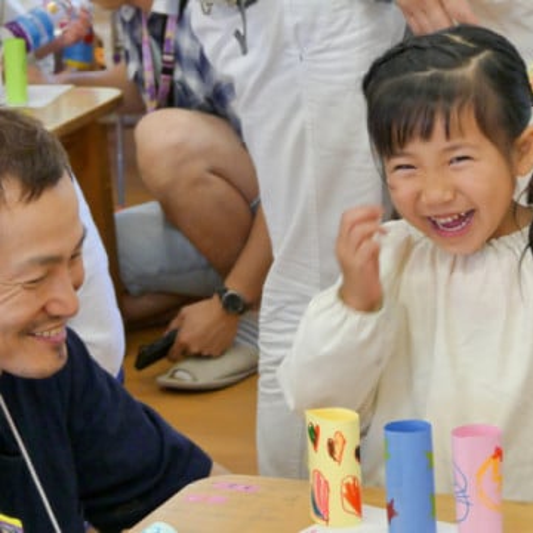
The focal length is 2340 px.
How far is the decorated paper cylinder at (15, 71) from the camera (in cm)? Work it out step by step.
Endpoints: (13, 37), (17, 106)
Physical span ≈ 12.8 cm
Span in pixels = √((17 - 13)² + (106 - 37)²) = 69 px
Depth = focal length × physical span / span in pixels = 2340 × 12.8 / 69 = 434.1 cm
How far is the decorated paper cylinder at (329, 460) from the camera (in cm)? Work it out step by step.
Endpoints: (331, 407), (338, 527)
Physical span ≈ 11.3 cm
Span in pixels = √((338 - 331)² + (527 - 407)²) = 120 px
Depth = focal length × physical span / span in pixels = 2340 × 11.3 / 120 = 220.3 cm
